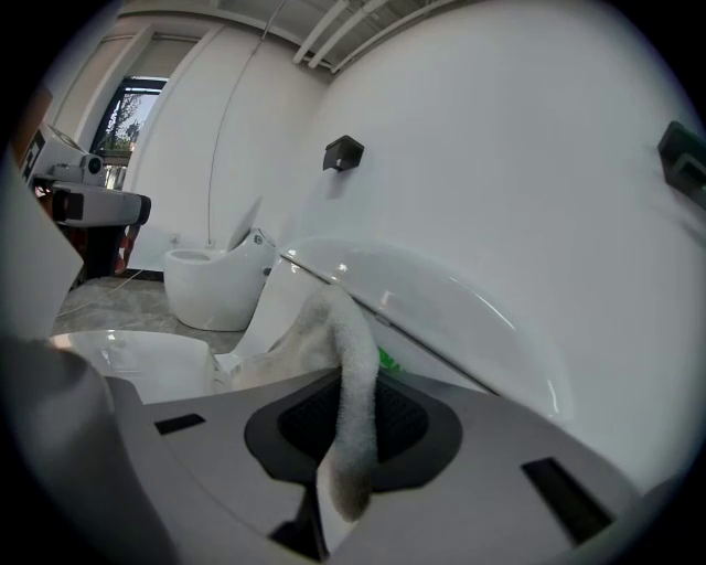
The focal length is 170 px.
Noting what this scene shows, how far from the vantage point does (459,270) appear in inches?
14.58

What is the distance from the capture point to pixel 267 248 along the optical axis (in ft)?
3.089

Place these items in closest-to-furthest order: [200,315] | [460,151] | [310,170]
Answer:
[460,151] < [200,315] < [310,170]

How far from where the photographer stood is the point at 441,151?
1.318ft

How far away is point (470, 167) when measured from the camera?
1.127 feet

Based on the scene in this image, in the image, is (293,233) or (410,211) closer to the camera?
(410,211)

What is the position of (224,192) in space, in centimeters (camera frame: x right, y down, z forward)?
(-124.6, -89.2, 124.3)

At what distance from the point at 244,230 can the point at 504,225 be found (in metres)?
1.133

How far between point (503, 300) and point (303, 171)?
5.054ft

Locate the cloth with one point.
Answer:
(351, 409)

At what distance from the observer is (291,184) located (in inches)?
54.88

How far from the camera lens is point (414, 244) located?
1.547 feet

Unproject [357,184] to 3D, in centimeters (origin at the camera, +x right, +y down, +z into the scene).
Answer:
(1.8, -45.3, 68.6)

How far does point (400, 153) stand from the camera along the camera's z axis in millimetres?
517

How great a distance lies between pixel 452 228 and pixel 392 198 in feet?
0.837

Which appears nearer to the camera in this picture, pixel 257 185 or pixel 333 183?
pixel 333 183

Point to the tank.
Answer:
[430,299]

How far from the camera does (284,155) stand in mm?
1429

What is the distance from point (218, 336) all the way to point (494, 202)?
4.546 feet
